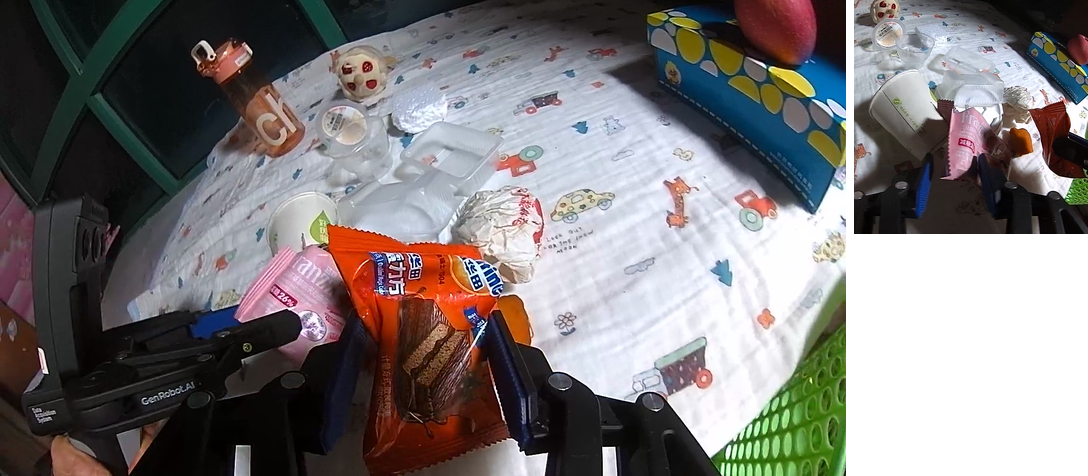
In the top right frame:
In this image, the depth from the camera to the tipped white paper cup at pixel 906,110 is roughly 0.13 m.
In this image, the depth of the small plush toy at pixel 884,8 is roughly 0.25 m.
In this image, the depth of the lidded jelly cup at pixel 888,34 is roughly 0.23 m.
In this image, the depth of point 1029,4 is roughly 0.54 m.
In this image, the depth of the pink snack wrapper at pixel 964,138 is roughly 0.12 m.
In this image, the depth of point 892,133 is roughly 0.14 m.
